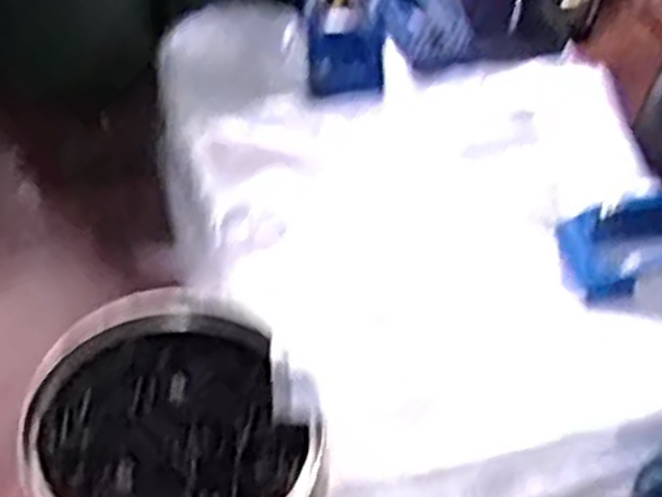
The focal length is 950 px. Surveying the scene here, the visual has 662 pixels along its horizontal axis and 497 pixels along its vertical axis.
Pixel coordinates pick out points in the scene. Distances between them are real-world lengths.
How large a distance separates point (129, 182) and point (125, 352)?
0.219m

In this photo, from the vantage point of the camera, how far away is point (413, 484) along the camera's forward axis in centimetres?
51.1

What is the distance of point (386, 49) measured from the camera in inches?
28.85

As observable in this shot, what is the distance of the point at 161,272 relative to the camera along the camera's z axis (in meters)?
0.564

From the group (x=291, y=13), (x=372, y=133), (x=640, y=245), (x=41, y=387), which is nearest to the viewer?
(x=41, y=387)

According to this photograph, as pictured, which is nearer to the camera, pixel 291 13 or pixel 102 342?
pixel 102 342

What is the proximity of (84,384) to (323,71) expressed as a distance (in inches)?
12.68

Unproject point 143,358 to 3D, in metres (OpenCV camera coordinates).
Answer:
(-0.102, 0.060, 0.510)

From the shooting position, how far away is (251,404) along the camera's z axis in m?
0.500

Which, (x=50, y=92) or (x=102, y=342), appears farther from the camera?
(x=50, y=92)

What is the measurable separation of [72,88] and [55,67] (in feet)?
0.062

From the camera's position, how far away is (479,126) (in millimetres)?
675

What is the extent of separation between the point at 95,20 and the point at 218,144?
15.1 cm

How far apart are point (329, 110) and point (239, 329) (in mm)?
220

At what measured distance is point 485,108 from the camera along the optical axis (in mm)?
686

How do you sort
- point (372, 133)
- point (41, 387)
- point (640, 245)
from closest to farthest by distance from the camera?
1. point (41, 387)
2. point (640, 245)
3. point (372, 133)

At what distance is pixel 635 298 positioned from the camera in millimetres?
596

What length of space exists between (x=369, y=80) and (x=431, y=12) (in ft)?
0.297

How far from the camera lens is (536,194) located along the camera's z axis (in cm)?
65.0

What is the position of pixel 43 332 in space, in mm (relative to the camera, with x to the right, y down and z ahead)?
(-173, 50, 564)

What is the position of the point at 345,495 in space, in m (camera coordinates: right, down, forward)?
(0.008, 0.132, 0.504)

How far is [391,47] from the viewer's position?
73.4 centimetres

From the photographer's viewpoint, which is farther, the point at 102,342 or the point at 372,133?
the point at 372,133
